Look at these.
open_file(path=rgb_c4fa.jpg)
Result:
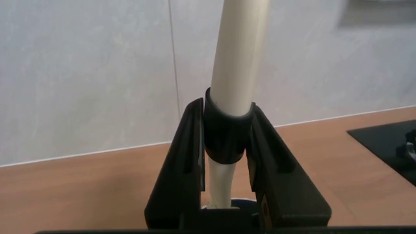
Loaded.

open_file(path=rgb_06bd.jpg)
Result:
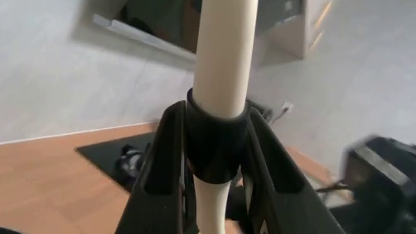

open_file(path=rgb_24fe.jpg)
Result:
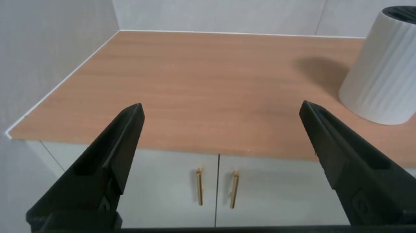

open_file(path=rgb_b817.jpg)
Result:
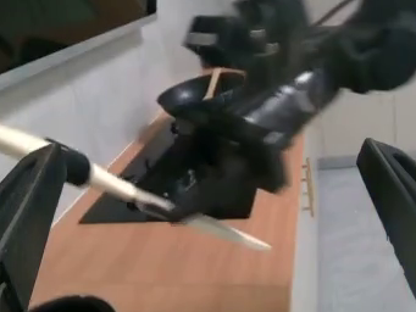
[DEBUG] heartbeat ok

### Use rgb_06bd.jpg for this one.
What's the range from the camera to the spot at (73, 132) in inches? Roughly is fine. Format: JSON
{"value_in": 32}

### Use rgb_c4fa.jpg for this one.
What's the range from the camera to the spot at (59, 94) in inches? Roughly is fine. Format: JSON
{"value_in": 18}

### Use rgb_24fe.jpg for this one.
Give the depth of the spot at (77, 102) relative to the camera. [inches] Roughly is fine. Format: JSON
{"value_in": 19}

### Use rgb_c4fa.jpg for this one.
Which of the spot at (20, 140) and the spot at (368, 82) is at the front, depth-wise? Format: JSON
{"value": "spot at (20, 140)"}

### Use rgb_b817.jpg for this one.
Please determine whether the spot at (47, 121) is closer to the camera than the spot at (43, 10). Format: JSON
{"value": false}

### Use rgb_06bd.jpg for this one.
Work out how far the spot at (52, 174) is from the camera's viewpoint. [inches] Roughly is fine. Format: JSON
{"value_in": 23}

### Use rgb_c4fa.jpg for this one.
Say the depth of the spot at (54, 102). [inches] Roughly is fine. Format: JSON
{"value_in": 18}

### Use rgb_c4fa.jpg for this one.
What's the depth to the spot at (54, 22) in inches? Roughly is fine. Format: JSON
{"value_in": 15}

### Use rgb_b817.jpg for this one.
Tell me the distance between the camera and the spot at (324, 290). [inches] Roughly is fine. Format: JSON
{"value_in": 62}

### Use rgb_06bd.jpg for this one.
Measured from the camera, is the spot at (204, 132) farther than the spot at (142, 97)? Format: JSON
{"value": false}

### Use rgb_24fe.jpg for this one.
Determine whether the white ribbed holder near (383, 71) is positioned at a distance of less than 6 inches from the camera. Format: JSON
{"value": false}

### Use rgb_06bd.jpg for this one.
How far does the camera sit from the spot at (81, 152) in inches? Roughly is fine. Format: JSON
{"value_in": 29}

